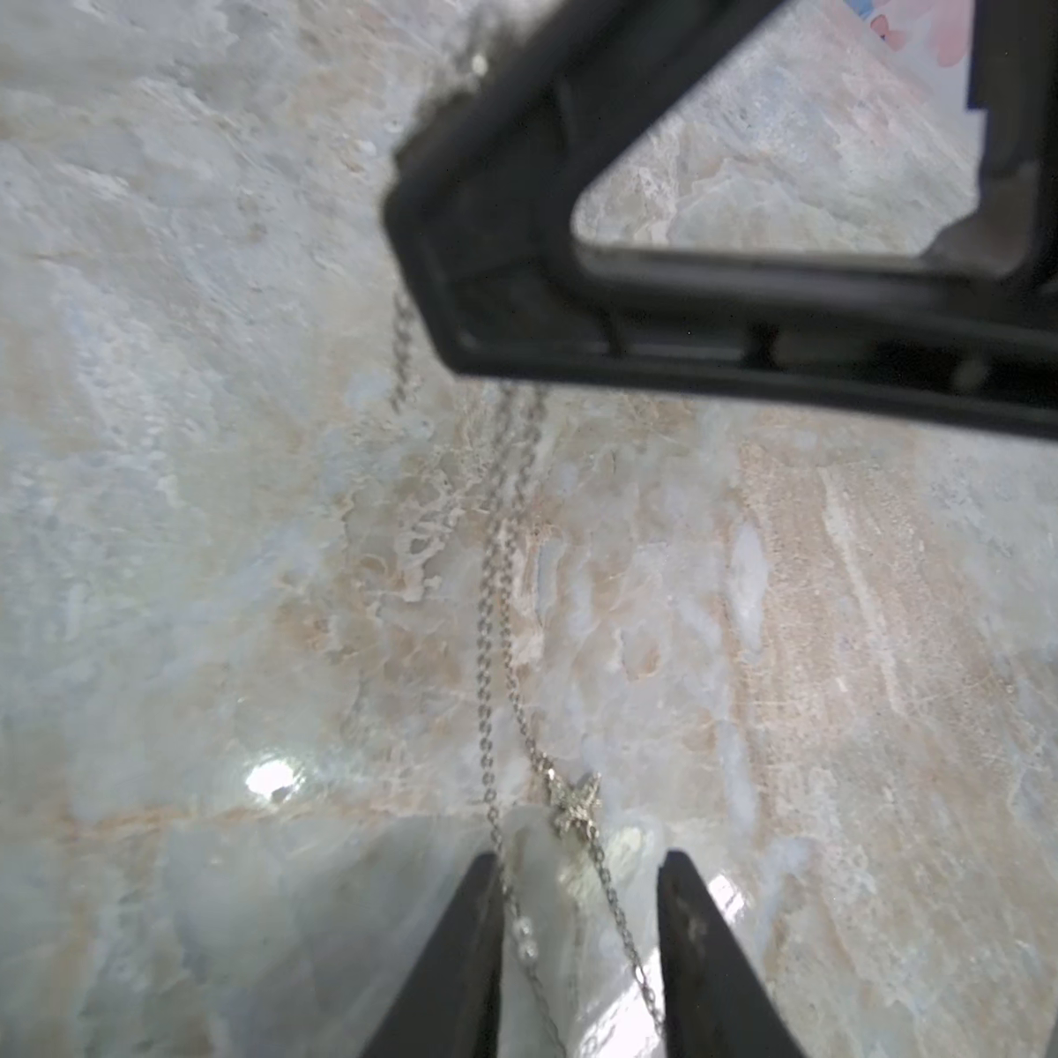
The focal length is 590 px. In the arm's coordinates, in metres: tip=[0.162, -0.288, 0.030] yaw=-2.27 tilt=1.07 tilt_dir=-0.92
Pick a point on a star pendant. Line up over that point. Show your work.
Star pendant: at (574, 800)
Going straight down, the gripper lands at: (544, 882)
Error right in the picture: about 0.007 m
Error up in the picture: about 0.014 m
Picture right, in the arm's axes = (cos(yaw), sin(yaw)) = (cos(-2.27), sin(-2.27)) = (-0.644, -0.765)
Picture up, in the arm's axes = (-sin(yaw), cos(yaw)) = (0.765, -0.644)
Move = error right * picture right + error up * picture up = 0.007 * (-0.644, -0.765) + 0.014 * (0.765, -0.644) = (0.006, -0.014) m
Goal = tip + move = (0.162, -0.288) + (0.006, -0.014) = (0.168, -0.302) m
Length of the move = sqrt(0.006^2 + (-0.014)^2) = 0.015 m
Already lined up (within 0.02 m)? 0.015 < 0.02, so yes
